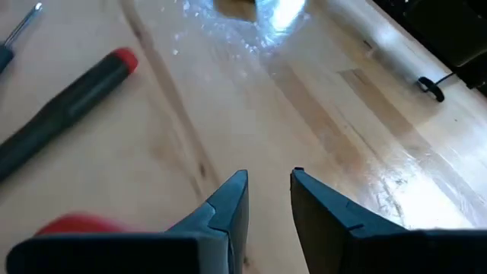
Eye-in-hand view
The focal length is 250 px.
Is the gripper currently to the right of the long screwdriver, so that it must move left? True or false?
True.
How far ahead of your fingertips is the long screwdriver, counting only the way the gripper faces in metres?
Projected onto the approach axis, the distance from the fingertips to the long screwdriver comes to 0.008 m.
